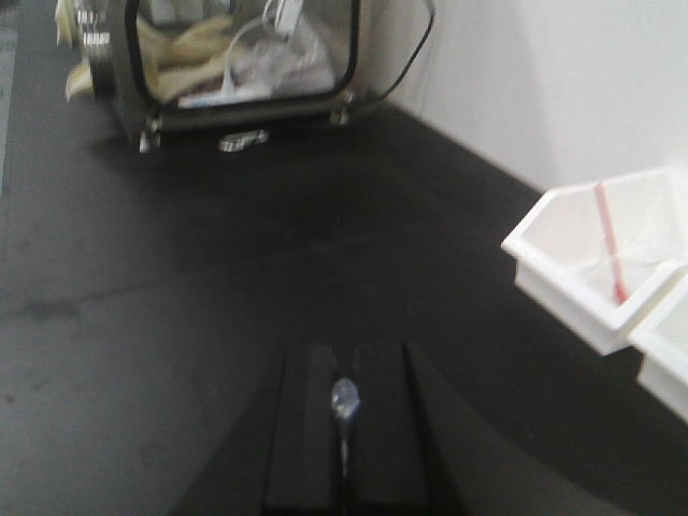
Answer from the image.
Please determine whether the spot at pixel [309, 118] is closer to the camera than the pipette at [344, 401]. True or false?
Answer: False.
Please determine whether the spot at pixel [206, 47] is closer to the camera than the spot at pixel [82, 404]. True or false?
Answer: False.
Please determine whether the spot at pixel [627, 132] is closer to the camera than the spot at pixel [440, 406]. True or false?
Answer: False.
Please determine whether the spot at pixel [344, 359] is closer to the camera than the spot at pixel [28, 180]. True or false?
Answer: True.
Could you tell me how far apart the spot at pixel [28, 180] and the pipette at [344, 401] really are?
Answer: ~33.0 inches.
